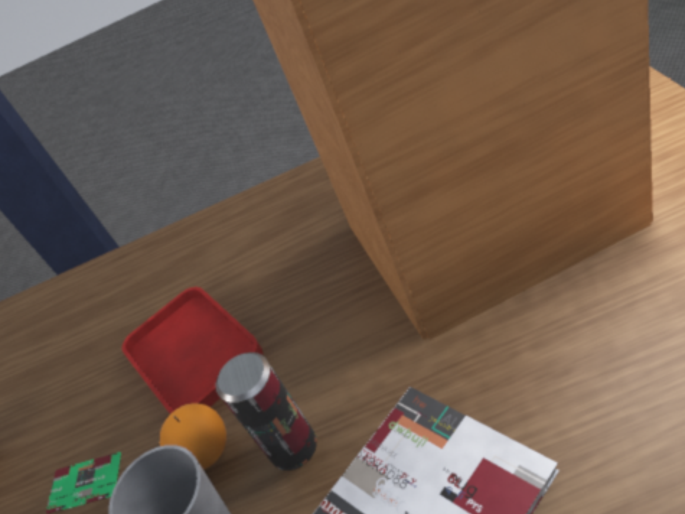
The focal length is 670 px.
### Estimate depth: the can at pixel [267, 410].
That's 60.1 cm.

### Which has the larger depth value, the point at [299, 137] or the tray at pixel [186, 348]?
The point at [299, 137].

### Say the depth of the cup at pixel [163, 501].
Approximately 62.8 cm.

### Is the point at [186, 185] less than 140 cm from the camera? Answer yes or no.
No.

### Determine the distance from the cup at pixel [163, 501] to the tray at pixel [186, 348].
Roughly 23.8 cm in a straight line.

